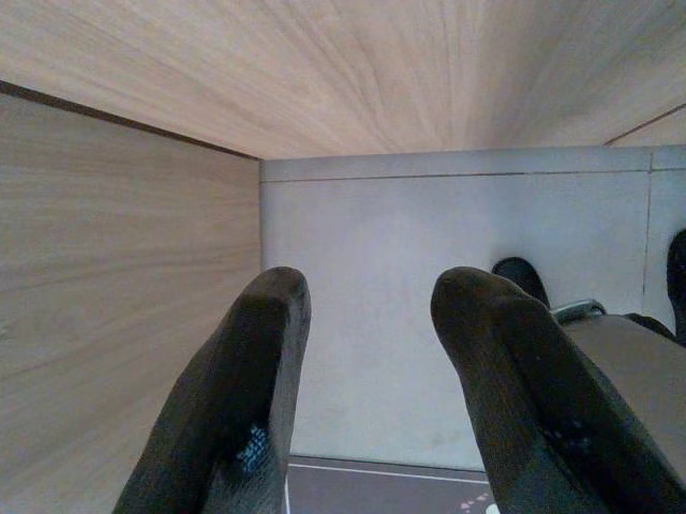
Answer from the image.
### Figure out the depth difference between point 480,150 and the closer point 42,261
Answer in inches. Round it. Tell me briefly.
The depth gap between point 42,261 and the farther point 480,150 is 11in.

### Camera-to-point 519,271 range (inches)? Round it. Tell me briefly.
Looking through the camera, point 519,271 is about 25in away.

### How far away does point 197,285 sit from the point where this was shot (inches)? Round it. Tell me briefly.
The estimated depth of point 197,285 from the camera is 22in.

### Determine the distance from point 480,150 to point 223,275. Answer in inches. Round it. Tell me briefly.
Taking depth into account, point 480,150 and point 223,275 are 16in apart.

